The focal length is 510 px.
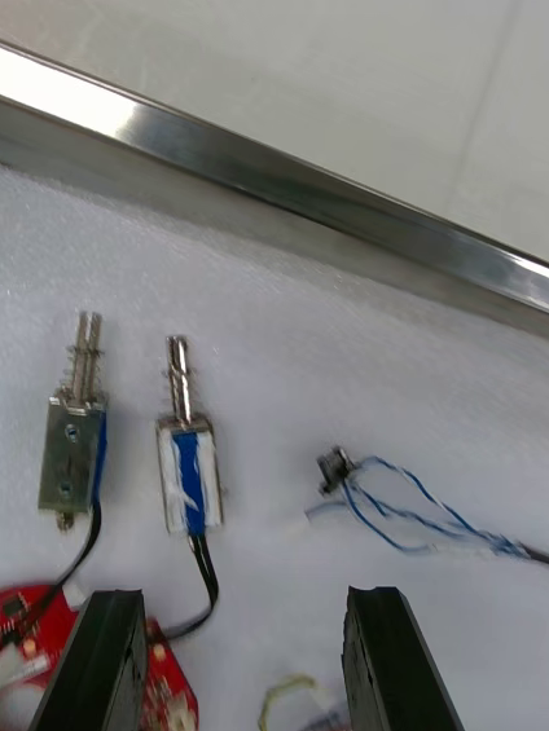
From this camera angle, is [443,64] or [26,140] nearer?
[26,140]

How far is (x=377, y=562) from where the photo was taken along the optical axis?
174 mm

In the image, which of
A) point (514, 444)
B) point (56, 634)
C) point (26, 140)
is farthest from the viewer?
point (514, 444)

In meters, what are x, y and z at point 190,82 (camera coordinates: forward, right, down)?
(0.139, -0.023, -0.079)

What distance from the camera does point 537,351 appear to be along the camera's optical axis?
0.175 metres

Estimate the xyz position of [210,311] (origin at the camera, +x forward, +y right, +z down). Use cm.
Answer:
(14.8, -1.9, -1.6)

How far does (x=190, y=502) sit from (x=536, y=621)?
0.141 m

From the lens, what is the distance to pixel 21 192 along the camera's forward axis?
13.2 centimetres

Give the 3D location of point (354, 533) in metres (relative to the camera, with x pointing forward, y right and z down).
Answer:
(0.171, 0.026, 0.056)

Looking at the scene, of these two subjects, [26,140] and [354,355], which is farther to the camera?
[354,355]

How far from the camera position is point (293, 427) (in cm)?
16.0

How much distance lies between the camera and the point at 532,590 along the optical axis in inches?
7.49

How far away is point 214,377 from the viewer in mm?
152

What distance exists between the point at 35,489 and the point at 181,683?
75mm

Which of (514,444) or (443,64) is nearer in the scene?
(443,64)

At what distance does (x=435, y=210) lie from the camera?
0.529 feet

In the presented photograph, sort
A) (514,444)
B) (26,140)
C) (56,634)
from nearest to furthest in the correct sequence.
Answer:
1. (26,140)
2. (56,634)
3. (514,444)

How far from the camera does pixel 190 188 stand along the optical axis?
125mm

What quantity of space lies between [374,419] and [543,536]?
82 mm

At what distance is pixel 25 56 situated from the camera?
4.02 inches

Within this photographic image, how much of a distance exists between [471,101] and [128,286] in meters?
0.119

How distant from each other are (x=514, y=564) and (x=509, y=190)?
0.427 ft

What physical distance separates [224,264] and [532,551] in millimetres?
150
